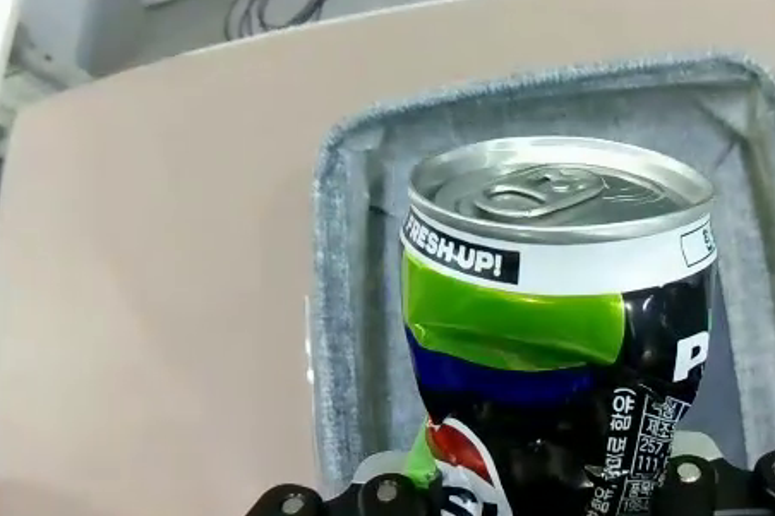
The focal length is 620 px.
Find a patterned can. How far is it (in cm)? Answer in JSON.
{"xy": [561, 254], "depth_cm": 9.1}
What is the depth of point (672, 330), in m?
0.093
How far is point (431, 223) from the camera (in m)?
0.101
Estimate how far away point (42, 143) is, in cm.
42.3
